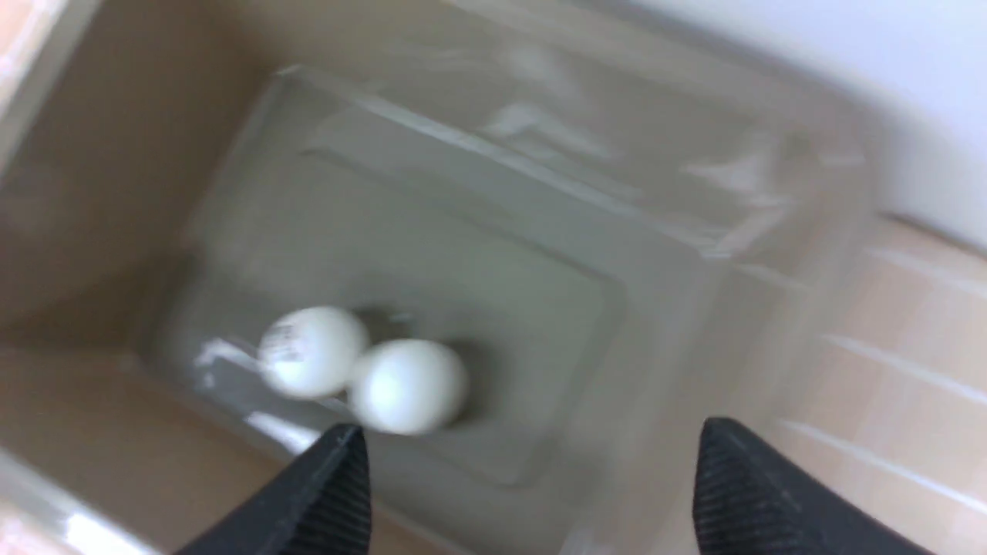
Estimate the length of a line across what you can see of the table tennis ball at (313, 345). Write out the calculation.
Physical span ≈ 3.8 cm
Opposite edges: (313, 307), (313, 398)
Span in pixels = 398 - 307 = 91 px
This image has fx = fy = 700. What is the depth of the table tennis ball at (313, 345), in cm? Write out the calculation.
Distance from the camera = focal length · physical span / span in pixels = 700 · 3.8 / 91 = 29.2 cm
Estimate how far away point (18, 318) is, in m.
0.291
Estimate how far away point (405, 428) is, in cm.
28.5
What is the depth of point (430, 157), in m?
0.325
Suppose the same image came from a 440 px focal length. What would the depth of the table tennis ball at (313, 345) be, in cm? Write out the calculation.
Distance from the camera = focal length · physical span / span in pixels = 440 · 3.8 / 91 = 18.4 cm
